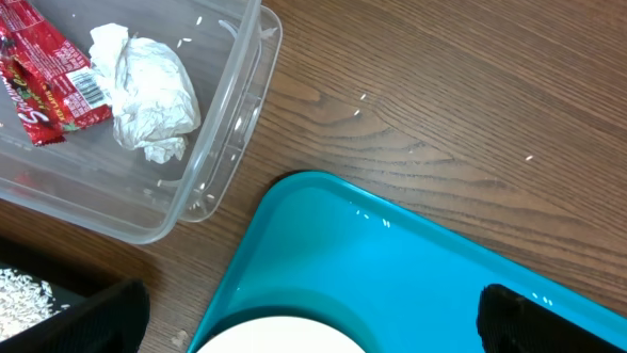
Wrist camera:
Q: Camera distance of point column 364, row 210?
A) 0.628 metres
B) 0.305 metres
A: B
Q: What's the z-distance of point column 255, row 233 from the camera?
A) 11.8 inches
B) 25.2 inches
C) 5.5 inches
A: A
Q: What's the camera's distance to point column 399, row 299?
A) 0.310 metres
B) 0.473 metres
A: A
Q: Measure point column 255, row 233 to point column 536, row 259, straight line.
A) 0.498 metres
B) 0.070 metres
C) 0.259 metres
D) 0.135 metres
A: C
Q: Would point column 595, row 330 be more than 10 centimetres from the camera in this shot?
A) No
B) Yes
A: B
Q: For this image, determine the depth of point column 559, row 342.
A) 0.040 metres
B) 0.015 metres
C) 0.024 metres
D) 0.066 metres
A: D
